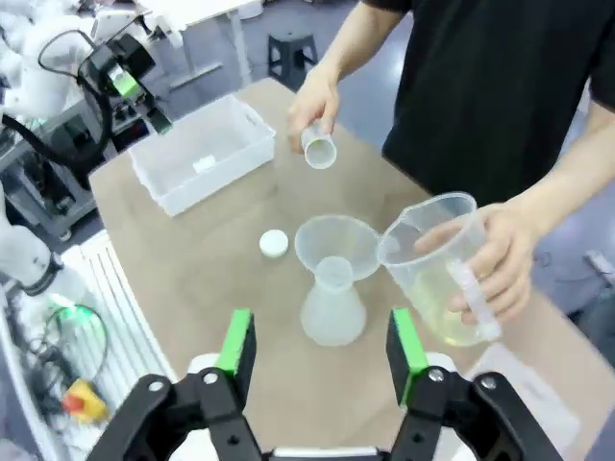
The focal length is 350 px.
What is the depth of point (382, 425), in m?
0.458
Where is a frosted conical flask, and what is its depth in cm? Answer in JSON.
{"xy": [331, 310], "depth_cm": 47.7}
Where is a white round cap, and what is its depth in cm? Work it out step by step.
Location: (273, 242)
Endpoints: (258, 243), (288, 243)
Size in the image = 288 - 258 = 30 px
Real size ≈ 5.4 cm
Distance from the camera = focal length × real size / size in the image = 350 × 5.4 / 30 = 63.0 cm
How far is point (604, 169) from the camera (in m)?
0.340
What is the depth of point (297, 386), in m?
0.500
